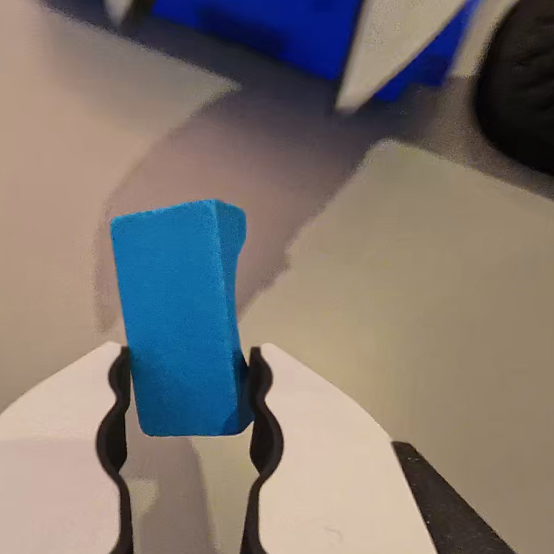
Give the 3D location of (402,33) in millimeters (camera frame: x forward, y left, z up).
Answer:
(106, -21, 41)

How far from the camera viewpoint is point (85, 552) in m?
0.06

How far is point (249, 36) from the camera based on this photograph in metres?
0.35

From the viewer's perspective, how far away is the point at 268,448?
95 mm

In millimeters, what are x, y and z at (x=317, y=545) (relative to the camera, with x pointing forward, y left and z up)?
(69, -6, -40)

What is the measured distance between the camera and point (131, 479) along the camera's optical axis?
260 millimetres

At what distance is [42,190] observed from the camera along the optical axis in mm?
316

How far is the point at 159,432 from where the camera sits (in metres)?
0.13

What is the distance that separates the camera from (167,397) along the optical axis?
12.8 centimetres

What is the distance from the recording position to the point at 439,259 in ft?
1.10

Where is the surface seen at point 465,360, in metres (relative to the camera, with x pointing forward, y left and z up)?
(0.314, -0.108, -0.055)

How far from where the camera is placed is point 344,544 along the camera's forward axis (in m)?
0.07
